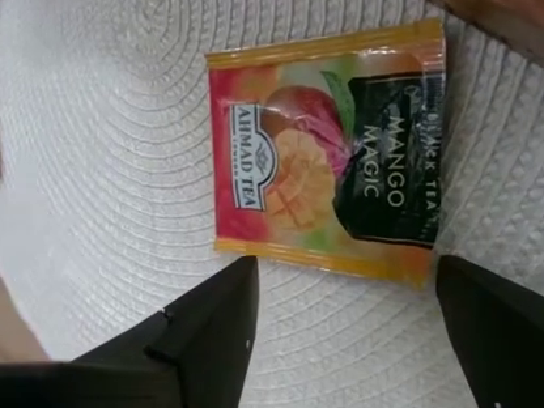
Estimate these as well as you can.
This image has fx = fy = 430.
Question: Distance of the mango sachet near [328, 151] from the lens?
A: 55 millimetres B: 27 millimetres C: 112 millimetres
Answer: C

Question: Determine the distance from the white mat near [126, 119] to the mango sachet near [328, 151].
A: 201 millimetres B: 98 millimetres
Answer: B

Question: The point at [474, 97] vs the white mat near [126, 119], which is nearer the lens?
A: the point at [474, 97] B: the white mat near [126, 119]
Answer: A

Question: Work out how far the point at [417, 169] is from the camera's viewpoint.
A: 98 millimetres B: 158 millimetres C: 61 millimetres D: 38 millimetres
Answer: A

